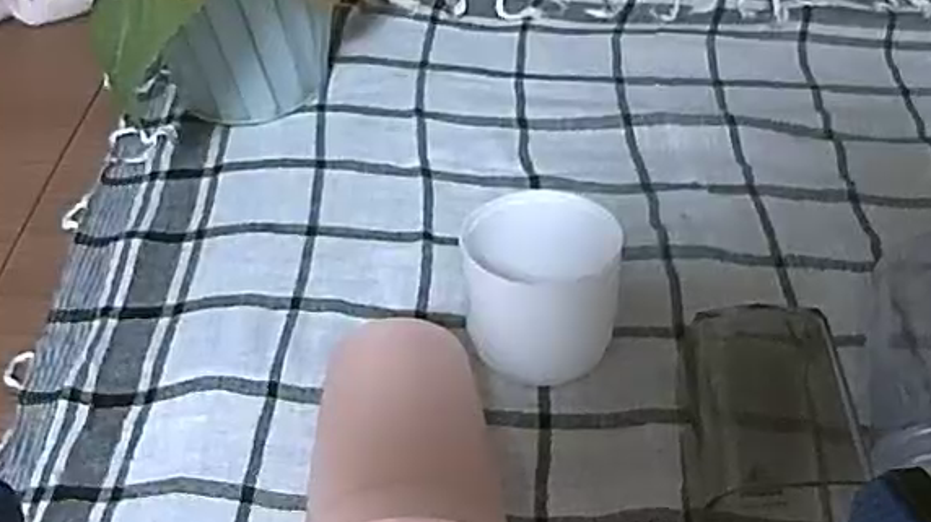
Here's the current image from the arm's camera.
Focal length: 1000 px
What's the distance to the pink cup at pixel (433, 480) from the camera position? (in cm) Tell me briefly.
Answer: 32.8 centimetres, roughly.
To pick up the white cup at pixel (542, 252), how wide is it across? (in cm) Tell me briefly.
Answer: About 6.1 centimetres, judging by the image.
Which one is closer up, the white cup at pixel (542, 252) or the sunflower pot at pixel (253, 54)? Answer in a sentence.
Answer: The white cup is nearer.
